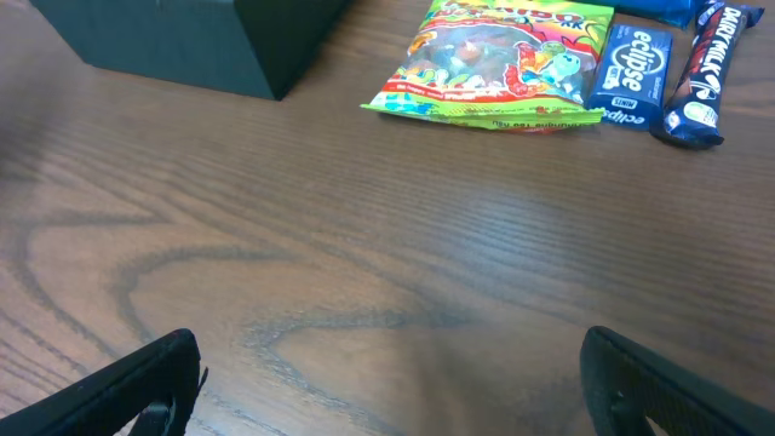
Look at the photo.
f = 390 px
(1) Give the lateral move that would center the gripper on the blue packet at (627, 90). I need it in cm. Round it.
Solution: right 14 cm
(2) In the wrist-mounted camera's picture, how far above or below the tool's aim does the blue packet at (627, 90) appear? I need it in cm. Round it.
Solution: up 4 cm
